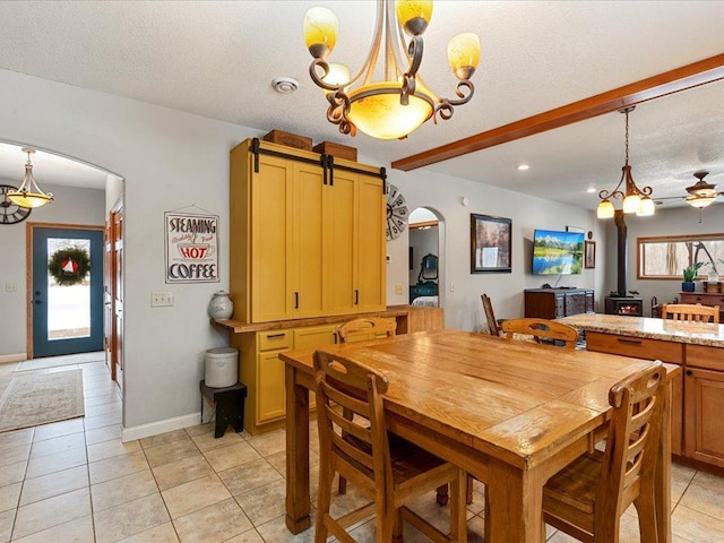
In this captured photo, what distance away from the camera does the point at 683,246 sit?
25.9 ft

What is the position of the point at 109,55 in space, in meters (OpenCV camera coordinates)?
(-1.55, -1.32, 2.32)

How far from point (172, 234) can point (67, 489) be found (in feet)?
6.01

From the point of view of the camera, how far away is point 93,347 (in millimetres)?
6035

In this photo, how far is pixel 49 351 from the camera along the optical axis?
5684 millimetres

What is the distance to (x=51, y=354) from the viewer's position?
570 cm

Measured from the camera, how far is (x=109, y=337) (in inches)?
197

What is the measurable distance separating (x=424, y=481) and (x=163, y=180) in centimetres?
290

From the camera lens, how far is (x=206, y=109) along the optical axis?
10.1ft

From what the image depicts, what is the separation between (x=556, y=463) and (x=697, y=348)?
6.79 feet

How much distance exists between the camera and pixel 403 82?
138cm

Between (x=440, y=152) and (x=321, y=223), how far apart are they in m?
1.55

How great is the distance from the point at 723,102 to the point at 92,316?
8001 millimetres

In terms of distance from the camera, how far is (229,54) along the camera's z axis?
90.5 inches

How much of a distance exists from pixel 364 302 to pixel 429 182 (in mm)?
2129

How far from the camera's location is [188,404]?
10.6ft

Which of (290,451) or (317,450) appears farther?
(317,450)

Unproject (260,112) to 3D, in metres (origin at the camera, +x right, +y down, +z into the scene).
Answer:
(-0.83, -1.31, 3.13)

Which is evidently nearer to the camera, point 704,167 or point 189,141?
point 189,141

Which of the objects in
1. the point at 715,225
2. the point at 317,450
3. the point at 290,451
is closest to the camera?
the point at 290,451

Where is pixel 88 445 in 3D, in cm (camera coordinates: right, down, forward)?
(-209, 133, 290)

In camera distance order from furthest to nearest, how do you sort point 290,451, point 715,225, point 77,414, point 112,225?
point 715,225
point 112,225
point 77,414
point 290,451

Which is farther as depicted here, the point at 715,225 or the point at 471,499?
the point at 715,225
